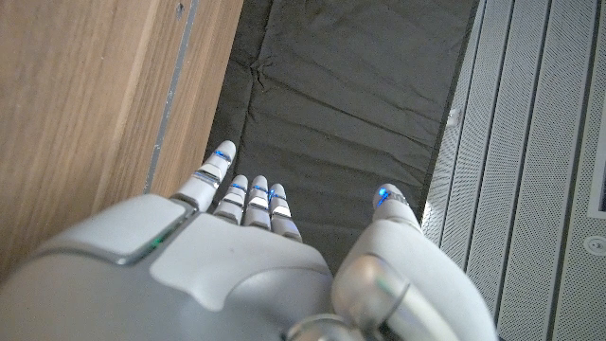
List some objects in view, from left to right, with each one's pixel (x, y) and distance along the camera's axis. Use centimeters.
- brown wooden panel: [215, 24], 36.8 cm
- dark gray cloth: [332, 102], 72.3 cm
- perforated metal panel: [433, 218], 162.8 cm
- perforated metal panel: [467, 177], 144.6 cm
- perforated metal panel: [499, 188], 125.1 cm

